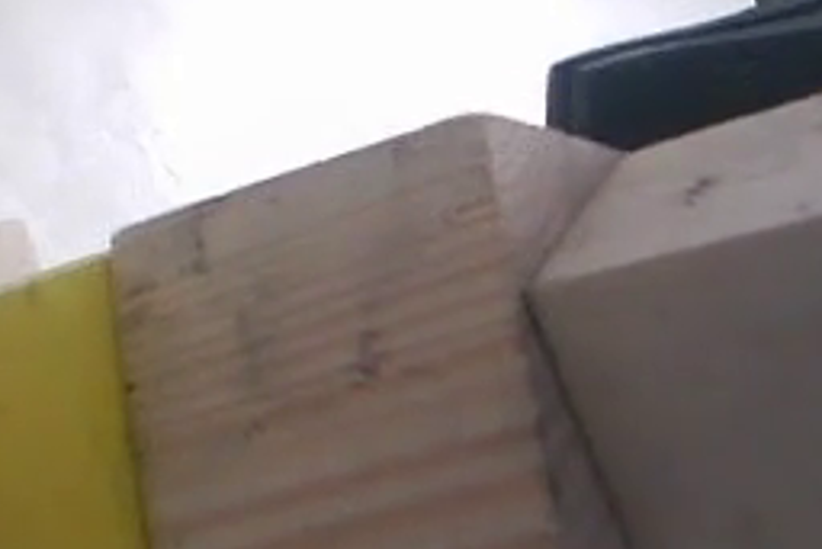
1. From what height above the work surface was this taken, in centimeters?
About 25.6 cm.
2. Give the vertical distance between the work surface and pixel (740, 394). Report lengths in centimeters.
About 20.6 cm.
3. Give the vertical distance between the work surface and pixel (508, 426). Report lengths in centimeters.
About 18.6 cm.
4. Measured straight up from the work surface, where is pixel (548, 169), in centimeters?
About 19.0 cm.
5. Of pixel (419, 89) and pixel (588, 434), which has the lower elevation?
Pixel (419, 89).
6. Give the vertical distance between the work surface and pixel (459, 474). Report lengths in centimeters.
About 17.9 cm.
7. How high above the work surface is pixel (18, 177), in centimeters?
About 0.0 cm.
